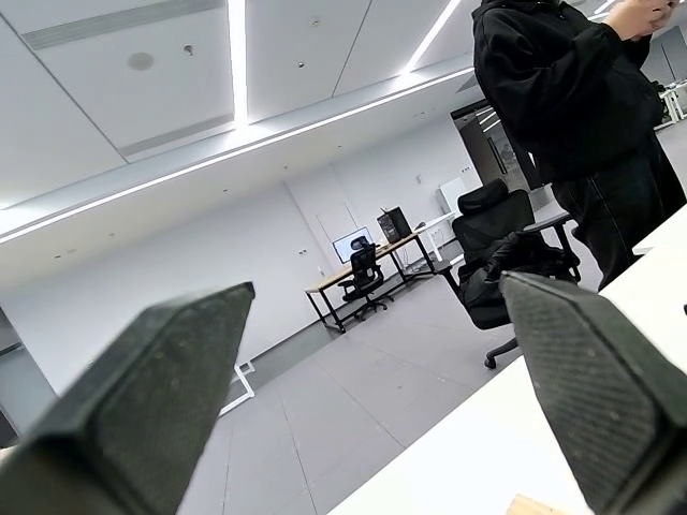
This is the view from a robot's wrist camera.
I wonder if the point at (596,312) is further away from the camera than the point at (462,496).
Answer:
No.
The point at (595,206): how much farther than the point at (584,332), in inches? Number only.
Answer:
35.3
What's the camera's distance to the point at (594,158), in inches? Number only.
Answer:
35.7
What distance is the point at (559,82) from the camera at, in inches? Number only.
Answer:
32.3
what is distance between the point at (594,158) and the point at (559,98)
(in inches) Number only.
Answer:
8.0
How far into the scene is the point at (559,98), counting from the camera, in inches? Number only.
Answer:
32.9
